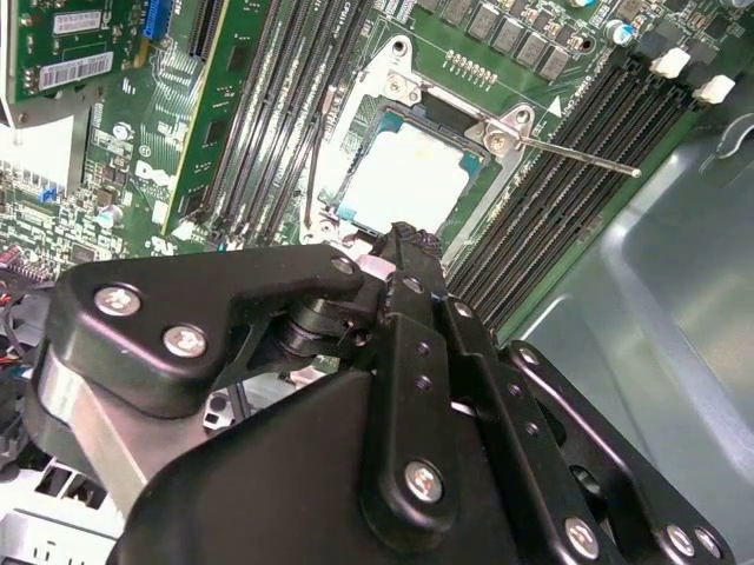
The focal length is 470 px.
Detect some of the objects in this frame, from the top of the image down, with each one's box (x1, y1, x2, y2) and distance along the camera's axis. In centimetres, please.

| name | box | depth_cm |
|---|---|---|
| green computer motherboard | [0, 0, 754, 337] | 18.7 |
| green RAM module | [164, 0, 269, 233] | 15.1 |

